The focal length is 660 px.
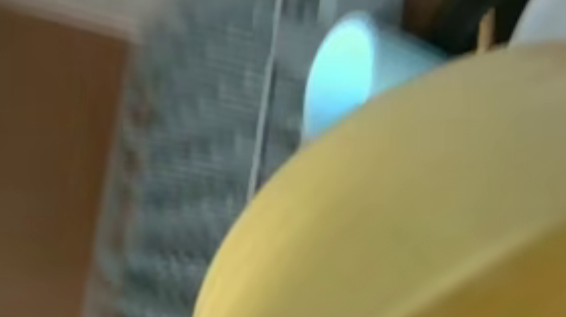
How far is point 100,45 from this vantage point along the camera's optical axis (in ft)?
3.586

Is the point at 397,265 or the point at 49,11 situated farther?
the point at 49,11

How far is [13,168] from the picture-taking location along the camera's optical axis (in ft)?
3.250

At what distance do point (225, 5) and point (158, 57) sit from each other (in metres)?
0.238

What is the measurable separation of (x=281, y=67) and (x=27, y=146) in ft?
2.175

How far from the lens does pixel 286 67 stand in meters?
0.488

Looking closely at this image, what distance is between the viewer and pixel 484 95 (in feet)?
0.288

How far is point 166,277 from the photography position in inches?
28.61

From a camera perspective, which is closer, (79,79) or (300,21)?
(300,21)

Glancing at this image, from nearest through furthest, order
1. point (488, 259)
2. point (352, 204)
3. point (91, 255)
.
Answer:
point (488, 259) → point (352, 204) → point (91, 255)

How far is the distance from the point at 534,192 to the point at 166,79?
79.1 centimetres

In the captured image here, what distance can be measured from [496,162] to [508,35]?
1.225 ft

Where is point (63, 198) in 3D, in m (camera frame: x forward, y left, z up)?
(1.025, 0.356, -0.065)

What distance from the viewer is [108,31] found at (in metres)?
1.101

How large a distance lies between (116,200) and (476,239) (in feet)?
2.865

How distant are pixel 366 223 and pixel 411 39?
45.4 cm

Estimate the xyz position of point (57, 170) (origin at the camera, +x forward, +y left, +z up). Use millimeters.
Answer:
(1026, 366, -19)

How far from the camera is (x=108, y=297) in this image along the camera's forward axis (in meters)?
0.868

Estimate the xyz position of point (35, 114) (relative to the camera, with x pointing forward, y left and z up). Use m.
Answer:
(1.024, 0.402, 0.073)

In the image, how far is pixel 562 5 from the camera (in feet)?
1.228

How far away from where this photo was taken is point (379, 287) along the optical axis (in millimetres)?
68

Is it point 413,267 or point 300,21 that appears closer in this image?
point 413,267

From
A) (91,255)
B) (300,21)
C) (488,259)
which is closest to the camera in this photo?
(488,259)
